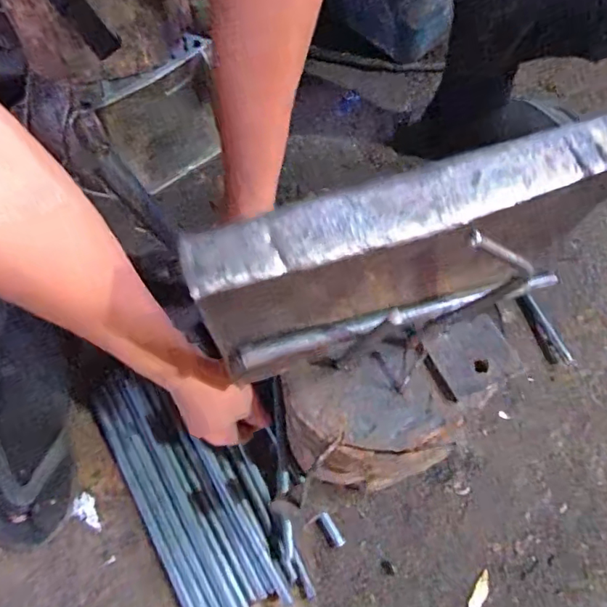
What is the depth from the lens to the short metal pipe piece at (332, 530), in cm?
54.6
